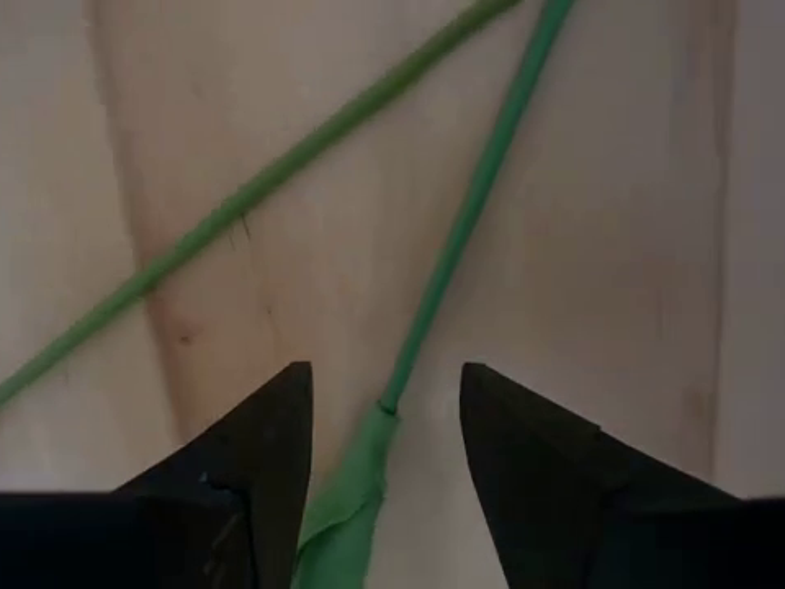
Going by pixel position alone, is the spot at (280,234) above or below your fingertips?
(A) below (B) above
(B)
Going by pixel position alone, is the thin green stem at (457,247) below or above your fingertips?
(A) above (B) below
(A)
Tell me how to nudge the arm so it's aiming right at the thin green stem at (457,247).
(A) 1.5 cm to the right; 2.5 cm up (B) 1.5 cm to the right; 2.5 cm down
(A)
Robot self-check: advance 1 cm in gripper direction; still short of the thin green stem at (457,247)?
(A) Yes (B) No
(A)
